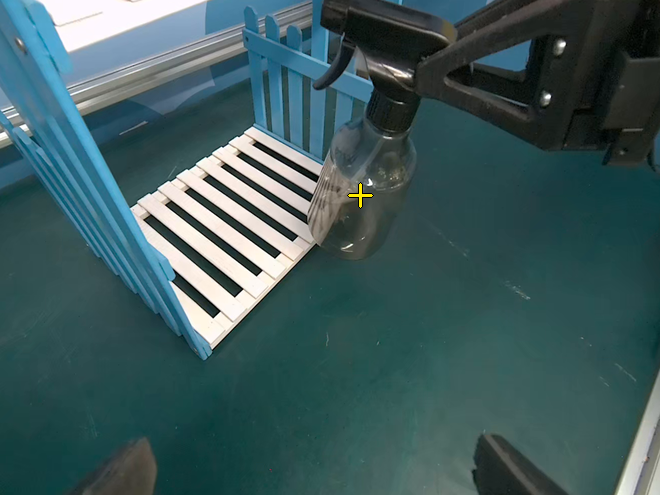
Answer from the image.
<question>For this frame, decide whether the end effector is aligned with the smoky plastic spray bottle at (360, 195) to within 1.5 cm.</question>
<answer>No.</answer>
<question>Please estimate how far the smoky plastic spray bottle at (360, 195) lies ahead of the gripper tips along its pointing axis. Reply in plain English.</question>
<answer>16 cm from the fingertips.</answer>
